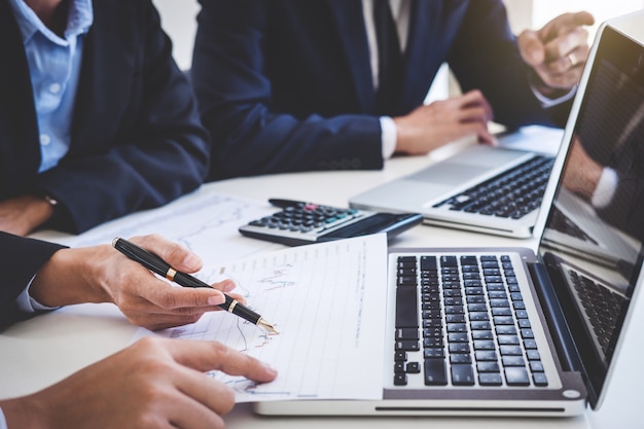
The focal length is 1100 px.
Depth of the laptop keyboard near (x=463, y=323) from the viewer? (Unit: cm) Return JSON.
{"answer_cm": 84.1}
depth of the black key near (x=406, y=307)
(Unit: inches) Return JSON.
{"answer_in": 34.5}
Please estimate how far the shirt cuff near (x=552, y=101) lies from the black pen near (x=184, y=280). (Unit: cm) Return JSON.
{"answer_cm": 79.1}
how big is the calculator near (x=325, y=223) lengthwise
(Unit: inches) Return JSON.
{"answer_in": 7.2}
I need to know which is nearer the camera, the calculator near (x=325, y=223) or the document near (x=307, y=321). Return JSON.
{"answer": "document"}
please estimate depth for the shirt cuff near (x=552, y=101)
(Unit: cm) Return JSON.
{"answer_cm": 151.7}
